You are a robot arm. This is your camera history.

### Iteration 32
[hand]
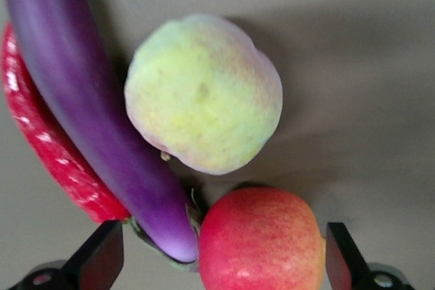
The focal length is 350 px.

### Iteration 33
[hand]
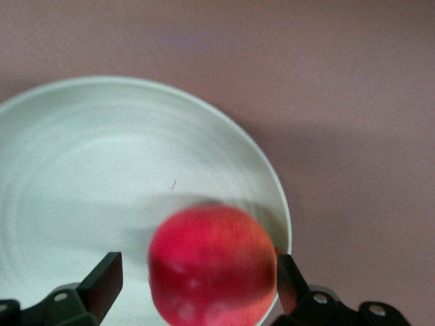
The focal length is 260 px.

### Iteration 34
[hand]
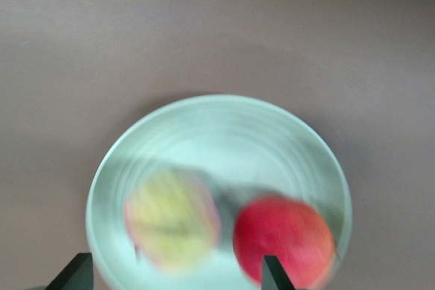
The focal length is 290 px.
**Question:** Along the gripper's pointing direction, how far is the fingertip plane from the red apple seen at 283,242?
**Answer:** approx. 4.0 centimeters

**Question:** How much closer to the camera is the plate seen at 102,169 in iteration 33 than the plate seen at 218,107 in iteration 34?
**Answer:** 5.4 centimeters

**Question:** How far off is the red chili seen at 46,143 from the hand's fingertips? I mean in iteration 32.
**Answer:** approx. 12.3 centimeters

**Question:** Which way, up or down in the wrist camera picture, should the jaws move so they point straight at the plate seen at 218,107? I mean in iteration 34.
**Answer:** up

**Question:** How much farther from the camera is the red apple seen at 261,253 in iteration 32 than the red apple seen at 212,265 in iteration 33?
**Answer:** 4.7 centimeters

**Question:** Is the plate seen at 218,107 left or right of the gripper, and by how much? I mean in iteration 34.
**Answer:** 2.8 centimeters to the right

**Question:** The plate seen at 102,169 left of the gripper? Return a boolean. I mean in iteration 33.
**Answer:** true

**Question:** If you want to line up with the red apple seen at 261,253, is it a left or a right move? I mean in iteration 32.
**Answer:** right

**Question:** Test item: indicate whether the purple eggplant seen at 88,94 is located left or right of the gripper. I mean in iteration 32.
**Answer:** left

